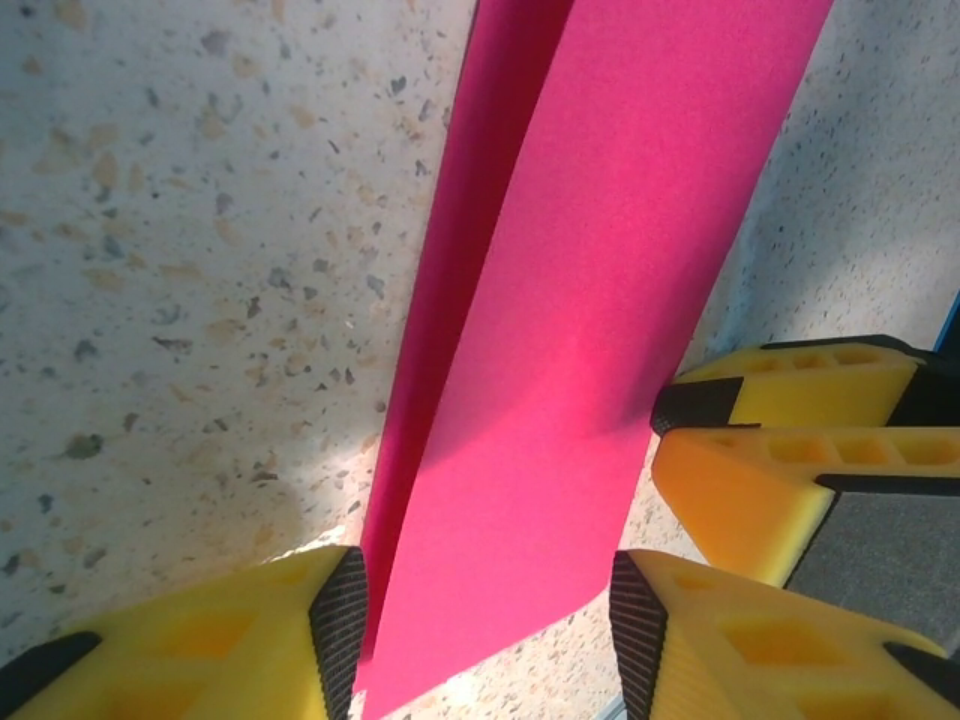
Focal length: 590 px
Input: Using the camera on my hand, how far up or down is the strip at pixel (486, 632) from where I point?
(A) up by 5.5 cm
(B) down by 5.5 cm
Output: B
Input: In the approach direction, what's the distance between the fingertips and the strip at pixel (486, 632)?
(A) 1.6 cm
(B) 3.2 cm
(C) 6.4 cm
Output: B
